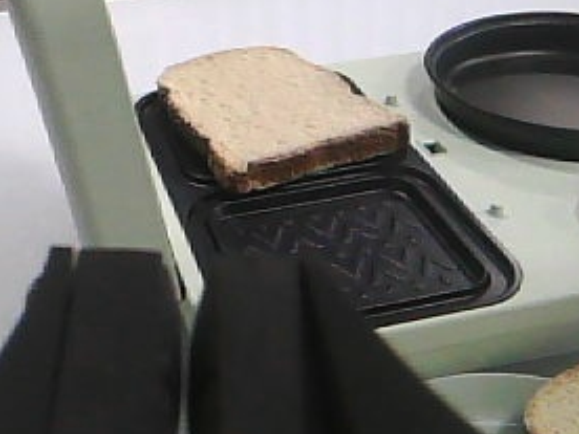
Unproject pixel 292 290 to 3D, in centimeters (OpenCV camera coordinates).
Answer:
(0.0, 0.7, 10.9)

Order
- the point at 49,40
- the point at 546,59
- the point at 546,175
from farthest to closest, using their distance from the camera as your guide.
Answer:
the point at 546,59 > the point at 546,175 > the point at 49,40

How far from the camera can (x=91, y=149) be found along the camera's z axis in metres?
0.35

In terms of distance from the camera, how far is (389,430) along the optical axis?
8.2 centimetres

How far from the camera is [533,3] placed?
0.90 meters

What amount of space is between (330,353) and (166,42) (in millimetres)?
758

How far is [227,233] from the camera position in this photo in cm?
50.3

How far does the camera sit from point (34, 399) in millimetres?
88

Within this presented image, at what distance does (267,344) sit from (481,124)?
47.8 centimetres

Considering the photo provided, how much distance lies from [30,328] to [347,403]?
3.2 centimetres

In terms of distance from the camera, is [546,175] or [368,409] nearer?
[368,409]

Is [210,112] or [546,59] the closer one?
[210,112]

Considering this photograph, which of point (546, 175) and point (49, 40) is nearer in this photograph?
point (49, 40)

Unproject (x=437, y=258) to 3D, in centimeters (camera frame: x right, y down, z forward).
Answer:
(6.7, 1.8, 48.7)

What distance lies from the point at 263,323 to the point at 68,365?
2.0 centimetres

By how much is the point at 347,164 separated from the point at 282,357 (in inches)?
17.63

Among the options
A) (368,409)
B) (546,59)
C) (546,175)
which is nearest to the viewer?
(368,409)

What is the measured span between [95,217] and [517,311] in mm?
192

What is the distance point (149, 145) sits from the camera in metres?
0.57

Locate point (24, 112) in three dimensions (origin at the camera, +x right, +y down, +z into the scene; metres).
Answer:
(-0.192, -0.075, 0.730)

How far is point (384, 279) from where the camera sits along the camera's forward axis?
0.47m

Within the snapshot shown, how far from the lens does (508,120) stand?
0.55 meters

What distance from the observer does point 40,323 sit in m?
0.10
